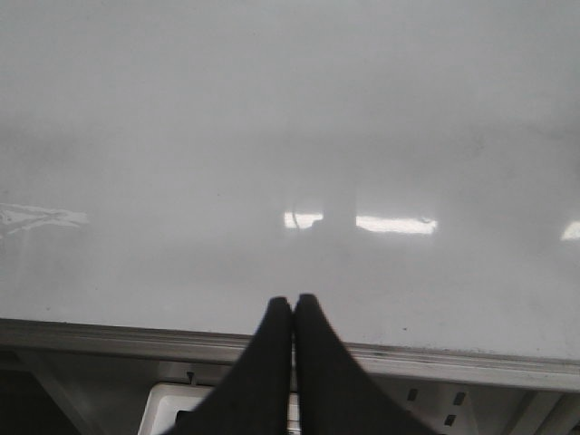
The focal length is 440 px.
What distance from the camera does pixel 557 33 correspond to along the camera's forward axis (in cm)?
26.3

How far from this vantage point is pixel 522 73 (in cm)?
26.6

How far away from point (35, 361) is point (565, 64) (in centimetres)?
46.7

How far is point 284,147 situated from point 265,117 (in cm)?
2.3

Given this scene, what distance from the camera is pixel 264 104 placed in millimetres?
283

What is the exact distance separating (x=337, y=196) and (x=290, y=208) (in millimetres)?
31

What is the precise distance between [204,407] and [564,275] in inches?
10.51

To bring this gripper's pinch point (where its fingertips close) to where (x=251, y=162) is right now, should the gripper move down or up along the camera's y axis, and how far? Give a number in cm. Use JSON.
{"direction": "up", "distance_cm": 6.1}

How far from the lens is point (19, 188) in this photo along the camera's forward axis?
0.994 ft

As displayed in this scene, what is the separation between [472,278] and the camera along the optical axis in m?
0.27

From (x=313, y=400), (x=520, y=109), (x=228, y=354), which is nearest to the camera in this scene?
(x=313, y=400)

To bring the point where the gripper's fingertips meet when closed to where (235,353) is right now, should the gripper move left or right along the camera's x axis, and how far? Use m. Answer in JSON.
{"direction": "left", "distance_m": 0.038}

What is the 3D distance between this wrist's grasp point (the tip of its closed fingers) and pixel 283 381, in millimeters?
42

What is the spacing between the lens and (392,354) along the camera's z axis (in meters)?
0.28

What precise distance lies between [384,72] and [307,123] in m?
0.06

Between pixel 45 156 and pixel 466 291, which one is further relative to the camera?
pixel 45 156

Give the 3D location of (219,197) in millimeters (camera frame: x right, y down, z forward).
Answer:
(-48, -7, 288)

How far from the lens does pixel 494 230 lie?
27.1 centimetres

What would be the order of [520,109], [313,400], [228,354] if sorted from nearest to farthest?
[313,400], [520,109], [228,354]

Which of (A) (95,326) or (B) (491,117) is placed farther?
(A) (95,326)

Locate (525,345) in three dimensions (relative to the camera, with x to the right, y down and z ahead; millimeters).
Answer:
(141, 84, 272)

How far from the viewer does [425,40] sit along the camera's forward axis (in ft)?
0.89

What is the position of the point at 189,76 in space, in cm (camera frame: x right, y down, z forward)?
(-6.7, -8.5, 28.7)

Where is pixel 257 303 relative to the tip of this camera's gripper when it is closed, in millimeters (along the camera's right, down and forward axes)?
(-24, 30, 170)

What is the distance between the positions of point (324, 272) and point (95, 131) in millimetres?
177

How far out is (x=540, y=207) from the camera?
0.27 metres

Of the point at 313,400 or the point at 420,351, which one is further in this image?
the point at 420,351
